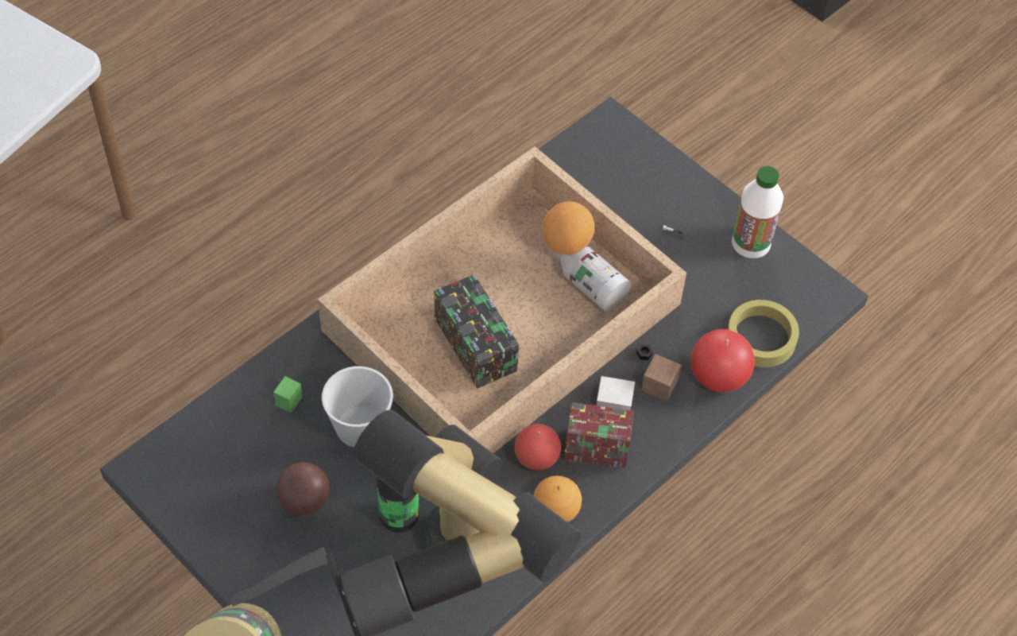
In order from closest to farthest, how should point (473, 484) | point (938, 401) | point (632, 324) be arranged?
point (473, 484) → point (632, 324) → point (938, 401)

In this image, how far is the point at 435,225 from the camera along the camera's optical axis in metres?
2.27

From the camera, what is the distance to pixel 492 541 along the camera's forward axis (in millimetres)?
1727

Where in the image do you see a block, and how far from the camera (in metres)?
(615, 393), 2.194 metres

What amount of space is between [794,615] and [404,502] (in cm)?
118.9

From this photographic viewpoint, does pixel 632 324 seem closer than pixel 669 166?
Yes

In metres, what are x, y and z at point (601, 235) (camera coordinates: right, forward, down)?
(0.132, 2.334, -0.116)

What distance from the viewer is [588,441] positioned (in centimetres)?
211.0

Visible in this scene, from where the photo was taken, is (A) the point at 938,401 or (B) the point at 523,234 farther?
(A) the point at 938,401

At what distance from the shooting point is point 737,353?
2.17 m

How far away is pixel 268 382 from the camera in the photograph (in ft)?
7.25

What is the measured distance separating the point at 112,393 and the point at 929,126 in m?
1.85

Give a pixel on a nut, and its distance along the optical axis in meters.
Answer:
(644, 355), 2.241 meters

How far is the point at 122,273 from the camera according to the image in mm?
3360

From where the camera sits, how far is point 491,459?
190.2 cm

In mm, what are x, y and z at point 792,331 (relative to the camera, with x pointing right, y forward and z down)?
(389, 2254, 19)

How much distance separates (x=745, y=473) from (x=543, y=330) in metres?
1.00

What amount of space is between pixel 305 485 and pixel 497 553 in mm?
411

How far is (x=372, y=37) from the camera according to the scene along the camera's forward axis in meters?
3.75
